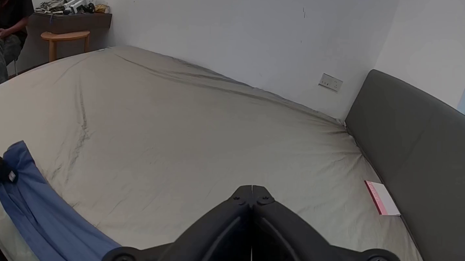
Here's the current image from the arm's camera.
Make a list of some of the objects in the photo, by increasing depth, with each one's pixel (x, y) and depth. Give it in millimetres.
1. pink and white book: [385, 204], 611 mm
2. white wall socket: [326, 81], 1329 mm

